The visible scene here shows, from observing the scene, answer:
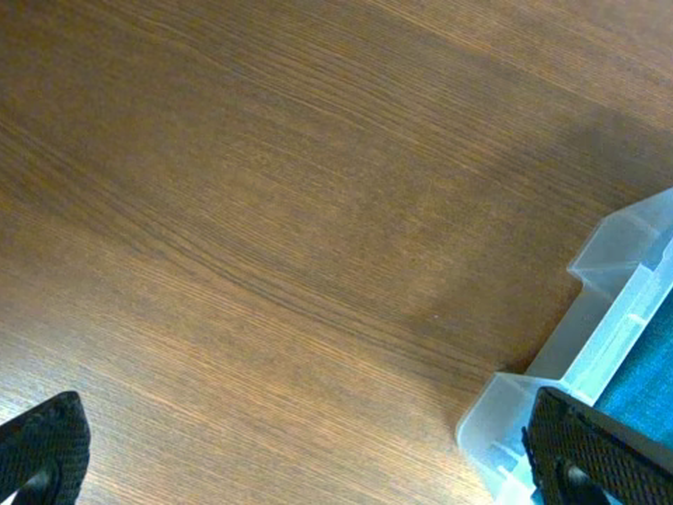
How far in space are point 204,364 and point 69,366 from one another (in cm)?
10.8

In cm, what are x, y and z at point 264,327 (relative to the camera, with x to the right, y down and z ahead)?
(-5.9, 6.0, 36.5)

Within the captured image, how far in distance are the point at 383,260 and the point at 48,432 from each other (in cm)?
31.3

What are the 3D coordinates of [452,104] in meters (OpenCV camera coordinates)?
(0.098, -0.126, 0.393)

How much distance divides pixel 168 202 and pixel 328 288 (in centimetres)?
14.9

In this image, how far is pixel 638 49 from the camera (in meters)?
0.409

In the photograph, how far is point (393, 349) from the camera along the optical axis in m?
0.370

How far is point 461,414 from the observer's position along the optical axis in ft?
1.212

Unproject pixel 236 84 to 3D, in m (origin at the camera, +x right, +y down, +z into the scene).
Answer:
(-0.085, -0.142, 0.382)

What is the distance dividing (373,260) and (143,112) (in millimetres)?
229

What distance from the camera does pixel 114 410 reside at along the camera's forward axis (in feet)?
1.151

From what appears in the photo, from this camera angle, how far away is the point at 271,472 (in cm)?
35.5

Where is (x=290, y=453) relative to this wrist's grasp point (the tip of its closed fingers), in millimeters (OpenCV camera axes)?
(-30, 125, 262)

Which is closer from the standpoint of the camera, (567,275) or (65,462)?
(65,462)

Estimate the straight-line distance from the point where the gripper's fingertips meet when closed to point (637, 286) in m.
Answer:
0.233

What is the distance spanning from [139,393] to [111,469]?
0.062 m

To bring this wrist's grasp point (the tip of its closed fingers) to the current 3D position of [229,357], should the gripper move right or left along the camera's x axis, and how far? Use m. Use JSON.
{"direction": "left", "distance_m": 0.080}

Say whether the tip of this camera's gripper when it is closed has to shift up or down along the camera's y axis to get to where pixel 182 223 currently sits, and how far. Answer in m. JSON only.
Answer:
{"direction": "up", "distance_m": 0.058}

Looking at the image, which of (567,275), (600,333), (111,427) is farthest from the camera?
(567,275)

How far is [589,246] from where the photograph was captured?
386 mm

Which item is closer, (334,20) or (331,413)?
(331,413)

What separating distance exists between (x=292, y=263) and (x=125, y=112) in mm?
190

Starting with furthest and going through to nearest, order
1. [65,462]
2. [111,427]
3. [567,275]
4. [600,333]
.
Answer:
1. [567,275]
2. [111,427]
3. [600,333]
4. [65,462]

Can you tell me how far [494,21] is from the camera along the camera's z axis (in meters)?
0.402

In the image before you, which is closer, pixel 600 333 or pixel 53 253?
pixel 600 333

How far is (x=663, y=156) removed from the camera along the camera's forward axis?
40.1 cm

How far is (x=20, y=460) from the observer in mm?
70
